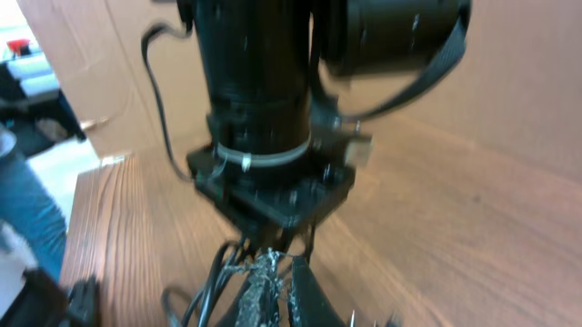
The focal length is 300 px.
**what is distance of the spot at x=88, y=257 to the camera
A rough figure will do.**
about 49cm

**Looking at this photo, is the spot at x=64, y=128 or the spot at x=523, y=236 farther from where the picture was taken?**
the spot at x=64, y=128

**Can you tell me which is farther away, the spot at x=52, y=75 or the spot at x=526, y=262?**
the spot at x=52, y=75

**Need depth of the spot at x=59, y=291 from the camera. A rough figure will do.**
about 27cm

